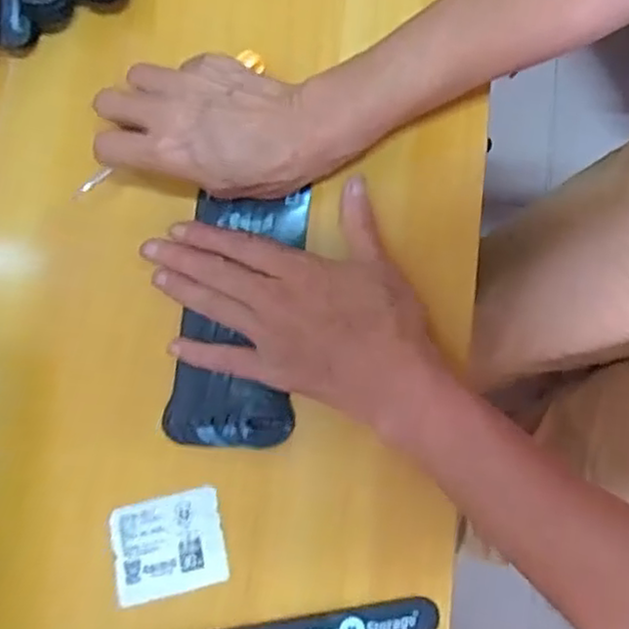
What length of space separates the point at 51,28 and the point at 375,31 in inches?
8.12

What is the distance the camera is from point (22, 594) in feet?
1.46

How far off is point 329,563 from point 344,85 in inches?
10.13

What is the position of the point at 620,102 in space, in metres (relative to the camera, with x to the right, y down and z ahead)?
(0.418, -0.291, 0.805)

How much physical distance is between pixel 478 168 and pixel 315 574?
0.793ft

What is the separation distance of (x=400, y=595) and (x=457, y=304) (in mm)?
154

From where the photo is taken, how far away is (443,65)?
1.035 ft

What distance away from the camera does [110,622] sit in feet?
1.37

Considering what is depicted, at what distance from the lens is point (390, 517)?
392mm

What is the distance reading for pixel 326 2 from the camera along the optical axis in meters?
0.46

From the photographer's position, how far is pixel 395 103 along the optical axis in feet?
1.10

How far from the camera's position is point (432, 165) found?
38.9 centimetres

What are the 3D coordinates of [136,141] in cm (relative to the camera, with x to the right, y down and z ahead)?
(-8.7, -9.3, 36.6)

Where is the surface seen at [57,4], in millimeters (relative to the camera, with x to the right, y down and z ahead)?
(-148, -189, 420)

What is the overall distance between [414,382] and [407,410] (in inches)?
0.52

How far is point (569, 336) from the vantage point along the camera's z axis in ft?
1.59

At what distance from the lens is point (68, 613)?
428 millimetres

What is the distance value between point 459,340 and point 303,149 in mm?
134
